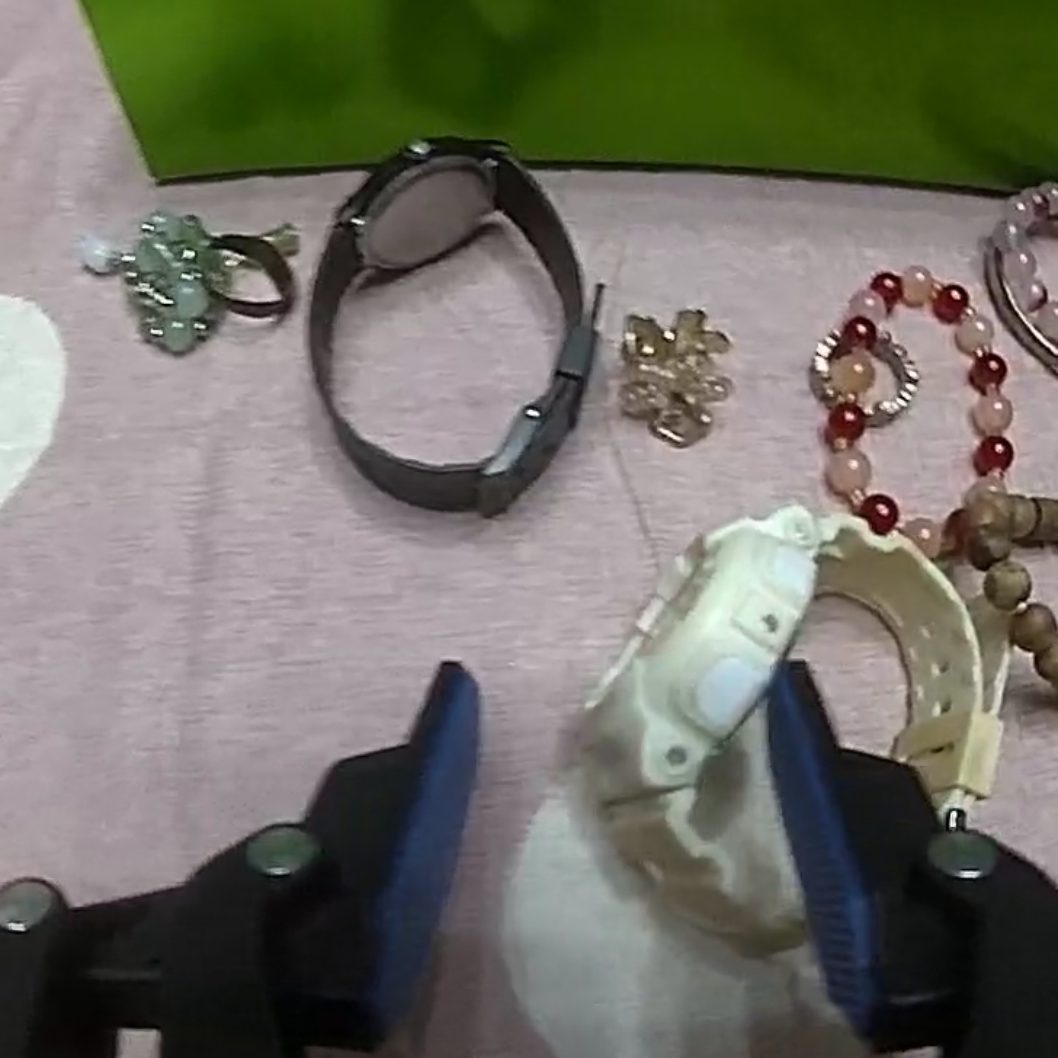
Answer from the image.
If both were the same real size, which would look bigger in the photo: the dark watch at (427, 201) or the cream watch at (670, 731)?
The cream watch.
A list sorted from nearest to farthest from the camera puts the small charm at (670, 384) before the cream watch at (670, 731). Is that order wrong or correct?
Wrong.
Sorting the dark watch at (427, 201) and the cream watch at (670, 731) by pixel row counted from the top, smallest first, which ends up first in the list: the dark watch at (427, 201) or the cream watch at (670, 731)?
The dark watch.
